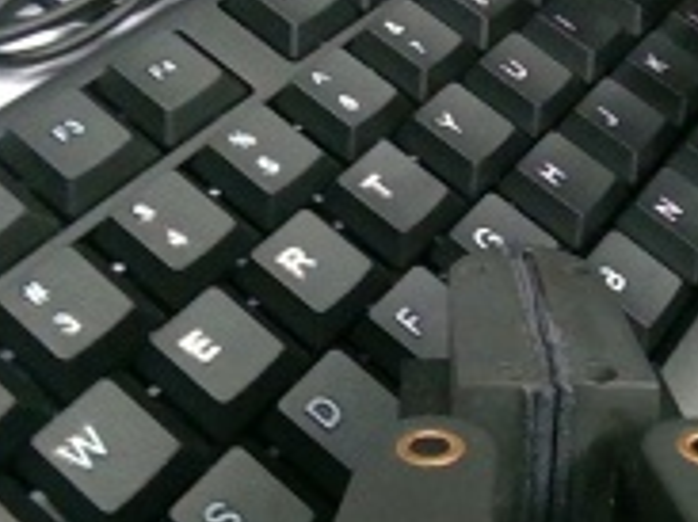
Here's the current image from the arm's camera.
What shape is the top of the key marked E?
Its top is roughly square with slightly rounded corners.
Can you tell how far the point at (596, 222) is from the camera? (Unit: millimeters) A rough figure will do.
About 139 millimeters.
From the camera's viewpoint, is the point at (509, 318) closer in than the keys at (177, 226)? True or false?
true
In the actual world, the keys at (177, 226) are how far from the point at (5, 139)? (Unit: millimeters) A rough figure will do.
Around 31 millimeters.
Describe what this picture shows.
A close-up, tilted view of a black computer keyboard with white lettering, with a dark gripper reaching in from the bottom right.
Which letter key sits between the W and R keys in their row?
The E key.
